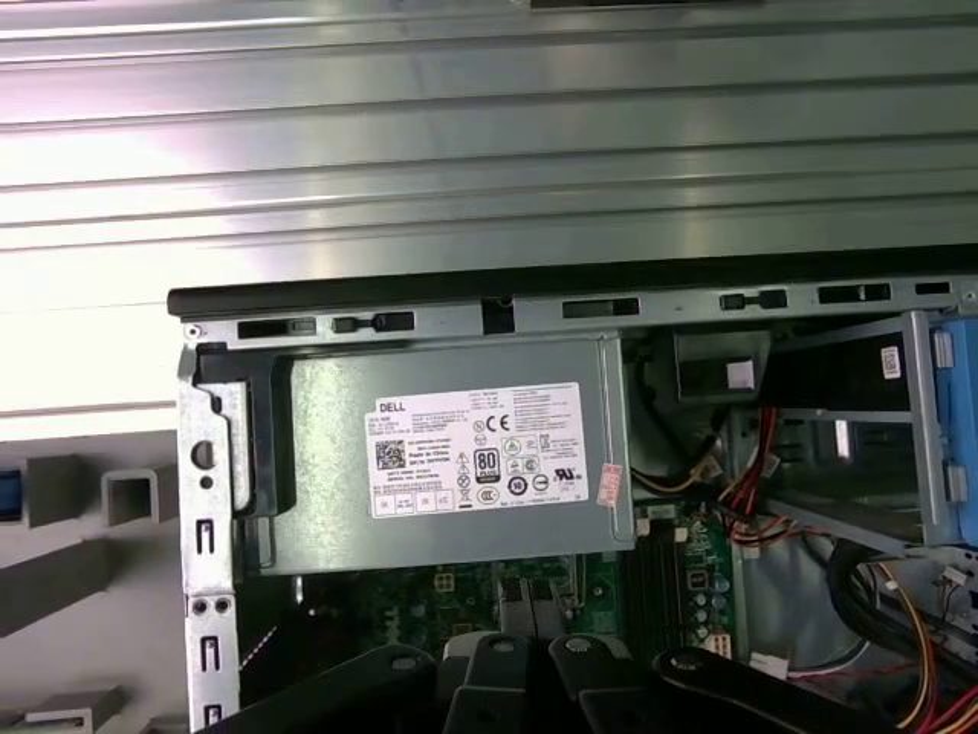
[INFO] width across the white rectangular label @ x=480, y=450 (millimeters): 42
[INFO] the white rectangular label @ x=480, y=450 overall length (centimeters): 7.6
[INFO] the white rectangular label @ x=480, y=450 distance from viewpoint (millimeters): 216
